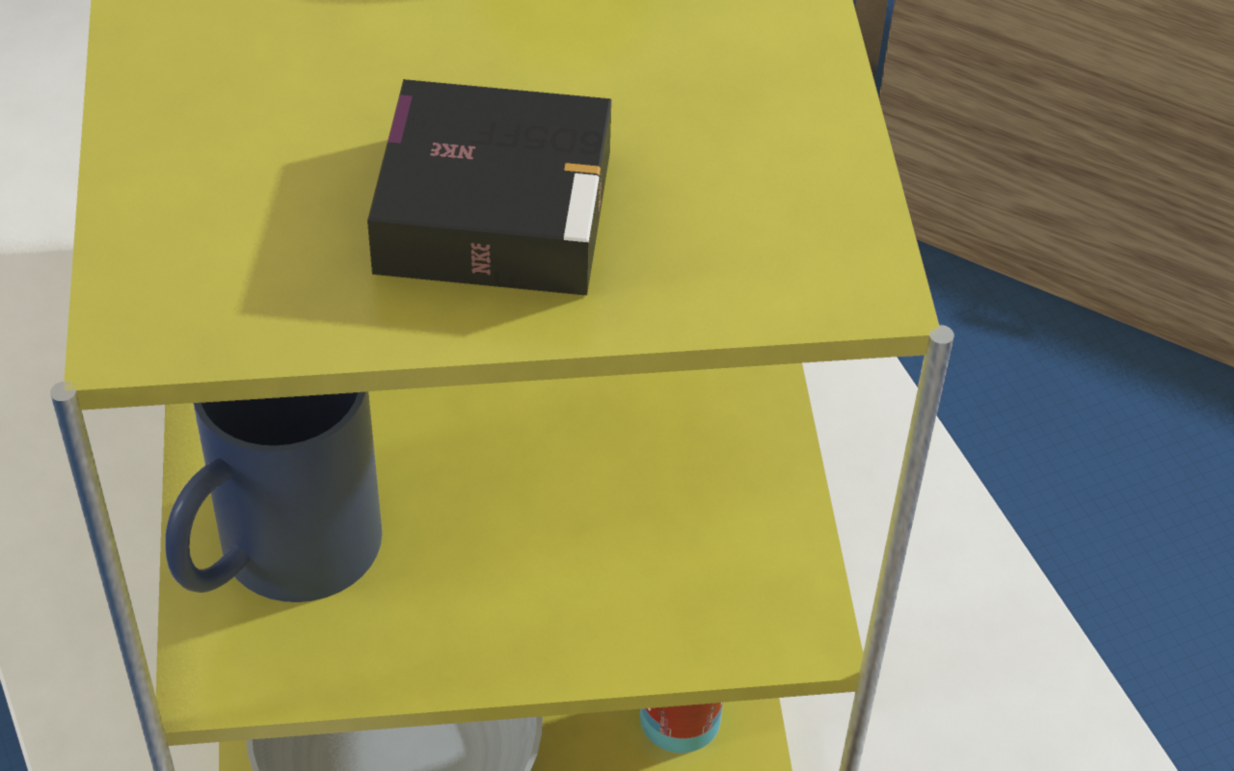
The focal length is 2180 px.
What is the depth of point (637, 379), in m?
1.044
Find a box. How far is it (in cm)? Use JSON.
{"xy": [491, 187], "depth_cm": 76.7}
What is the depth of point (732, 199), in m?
0.807
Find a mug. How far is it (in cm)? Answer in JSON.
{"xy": [282, 496], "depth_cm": 89.8}
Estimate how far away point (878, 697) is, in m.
1.210
